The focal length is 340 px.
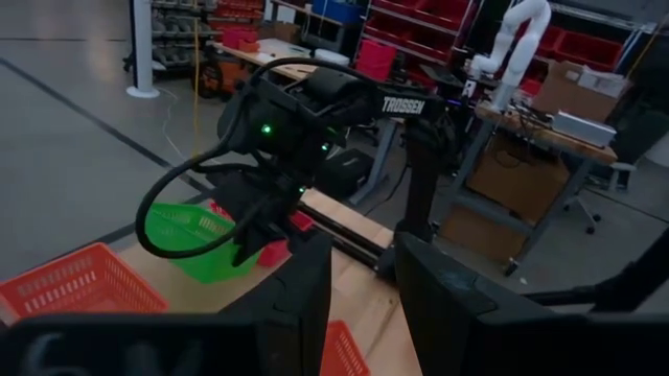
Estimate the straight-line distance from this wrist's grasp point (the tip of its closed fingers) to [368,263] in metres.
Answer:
0.764

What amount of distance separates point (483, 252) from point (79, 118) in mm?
3338

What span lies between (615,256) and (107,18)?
6.848 m

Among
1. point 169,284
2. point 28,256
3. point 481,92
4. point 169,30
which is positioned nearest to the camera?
point 169,284

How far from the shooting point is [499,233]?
2418 mm

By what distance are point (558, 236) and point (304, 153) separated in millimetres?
3470

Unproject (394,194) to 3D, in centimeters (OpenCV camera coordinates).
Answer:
(50.8, 3.3, 298.6)

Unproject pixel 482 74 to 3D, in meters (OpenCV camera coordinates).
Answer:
(0.964, -0.771, 2.229)

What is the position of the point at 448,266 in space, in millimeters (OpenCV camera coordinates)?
(27, 18, 80)

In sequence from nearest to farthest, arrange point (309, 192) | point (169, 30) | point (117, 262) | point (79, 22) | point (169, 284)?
1. point (117, 262)
2. point (169, 284)
3. point (309, 192)
4. point (169, 30)
5. point (79, 22)

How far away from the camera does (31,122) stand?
2.470 meters

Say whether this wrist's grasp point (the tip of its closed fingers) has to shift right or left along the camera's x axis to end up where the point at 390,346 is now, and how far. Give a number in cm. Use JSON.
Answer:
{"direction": "right", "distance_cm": 9.6}

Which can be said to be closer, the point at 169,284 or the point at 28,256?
the point at 169,284

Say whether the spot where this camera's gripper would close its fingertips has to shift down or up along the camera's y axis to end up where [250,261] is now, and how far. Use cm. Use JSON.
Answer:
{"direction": "down", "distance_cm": 8.3}

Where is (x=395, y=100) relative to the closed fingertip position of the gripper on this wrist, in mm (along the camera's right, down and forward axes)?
(64, -134, 320)

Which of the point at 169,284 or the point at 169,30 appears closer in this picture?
the point at 169,284

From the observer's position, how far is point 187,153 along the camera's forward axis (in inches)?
105.13

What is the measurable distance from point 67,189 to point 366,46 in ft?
6.753

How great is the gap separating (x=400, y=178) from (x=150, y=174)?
1963 millimetres

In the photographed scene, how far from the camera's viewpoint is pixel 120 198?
205.2 centimetres

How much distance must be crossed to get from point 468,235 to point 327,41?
3728mm

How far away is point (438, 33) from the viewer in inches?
180.10

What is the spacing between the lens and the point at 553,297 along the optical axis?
0.653m

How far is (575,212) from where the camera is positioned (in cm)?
366.2

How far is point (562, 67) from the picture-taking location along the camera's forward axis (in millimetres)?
2367

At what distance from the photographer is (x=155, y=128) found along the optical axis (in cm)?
285.4

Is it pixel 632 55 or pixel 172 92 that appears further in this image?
pixel 632 55
